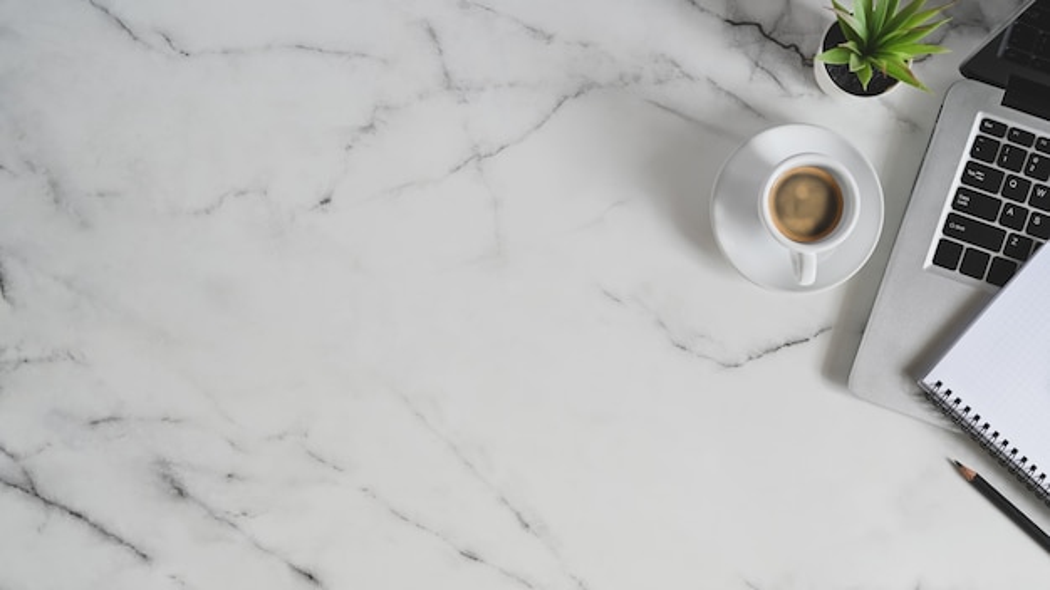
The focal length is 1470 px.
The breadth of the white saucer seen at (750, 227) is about 11.6 cm.
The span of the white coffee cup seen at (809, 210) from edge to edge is 6.8 cm.
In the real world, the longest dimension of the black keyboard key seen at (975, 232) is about 4.2 cm.
